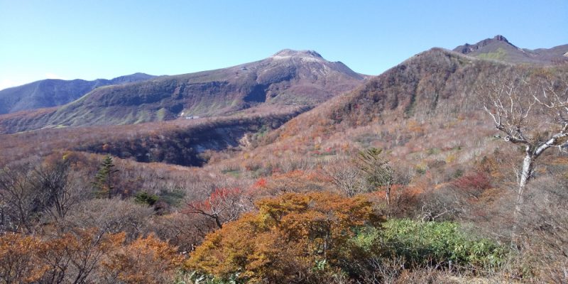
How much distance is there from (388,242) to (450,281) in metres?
3.06

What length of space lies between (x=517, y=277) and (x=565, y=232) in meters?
1.41

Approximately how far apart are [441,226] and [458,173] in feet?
59.1

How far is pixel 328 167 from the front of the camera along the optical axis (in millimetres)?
35125

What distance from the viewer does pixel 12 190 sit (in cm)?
2195

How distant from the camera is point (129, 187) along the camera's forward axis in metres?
43.3

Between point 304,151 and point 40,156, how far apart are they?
4765 centimetres

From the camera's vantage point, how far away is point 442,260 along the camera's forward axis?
29.2 ft

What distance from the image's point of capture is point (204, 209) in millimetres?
21266

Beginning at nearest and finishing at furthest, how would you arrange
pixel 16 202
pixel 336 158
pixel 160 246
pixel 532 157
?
1. pixel 532 157
2. pixel 160 246
3. pixel 16 202
4. pixel 336 158

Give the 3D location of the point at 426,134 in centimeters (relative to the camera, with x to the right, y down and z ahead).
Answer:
(2713, -142, 5922)

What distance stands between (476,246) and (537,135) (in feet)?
37.0

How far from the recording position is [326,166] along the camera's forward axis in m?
38.0

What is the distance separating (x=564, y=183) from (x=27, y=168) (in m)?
47.9

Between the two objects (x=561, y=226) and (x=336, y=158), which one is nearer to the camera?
(x=561, y=226)

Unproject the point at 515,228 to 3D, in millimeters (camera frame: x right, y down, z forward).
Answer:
(6386, 2384, 8586)

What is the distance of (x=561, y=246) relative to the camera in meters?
6.39

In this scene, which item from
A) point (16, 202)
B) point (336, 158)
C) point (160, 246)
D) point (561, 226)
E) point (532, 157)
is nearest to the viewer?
point (561, 226)

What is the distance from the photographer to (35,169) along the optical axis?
30.2 meters

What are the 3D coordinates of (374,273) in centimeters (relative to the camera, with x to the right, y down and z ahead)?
(217, 316, 746)

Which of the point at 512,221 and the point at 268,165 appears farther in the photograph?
the point at 268,165

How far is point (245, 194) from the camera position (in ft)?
81.7

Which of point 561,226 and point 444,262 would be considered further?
point 444,262
